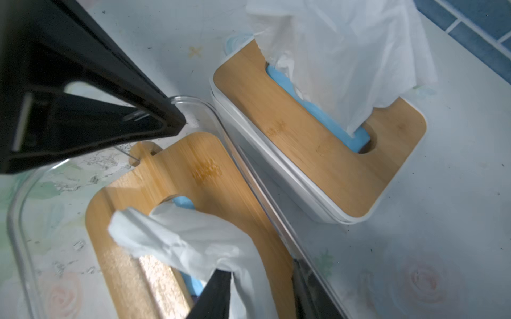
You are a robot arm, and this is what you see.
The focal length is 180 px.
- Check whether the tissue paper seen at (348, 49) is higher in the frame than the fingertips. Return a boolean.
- True.
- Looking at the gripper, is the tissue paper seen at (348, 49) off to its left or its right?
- The answer is right.
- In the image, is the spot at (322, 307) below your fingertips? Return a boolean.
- True.
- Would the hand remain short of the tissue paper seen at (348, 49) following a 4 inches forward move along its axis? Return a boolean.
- false
